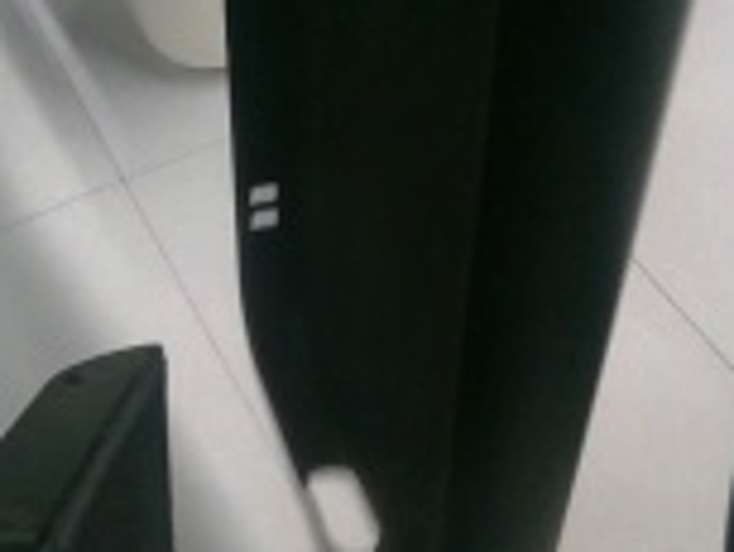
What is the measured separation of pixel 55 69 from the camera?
0.960 ft

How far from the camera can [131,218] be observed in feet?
0.839

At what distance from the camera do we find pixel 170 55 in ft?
0.919

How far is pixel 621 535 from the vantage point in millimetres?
195

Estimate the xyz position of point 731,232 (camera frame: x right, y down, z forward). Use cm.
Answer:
(8.3, -0.9, 24.0)

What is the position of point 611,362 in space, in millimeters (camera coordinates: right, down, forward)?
(52, 19, 220)

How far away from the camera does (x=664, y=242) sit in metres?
0.240

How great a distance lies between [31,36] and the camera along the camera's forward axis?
30.2cm

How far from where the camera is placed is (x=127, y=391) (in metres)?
0.094

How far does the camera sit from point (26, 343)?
23.4cm

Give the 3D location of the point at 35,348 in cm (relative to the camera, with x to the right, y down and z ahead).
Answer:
(-7.4, 1.6, 23.3)

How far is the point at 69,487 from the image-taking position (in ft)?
0.249
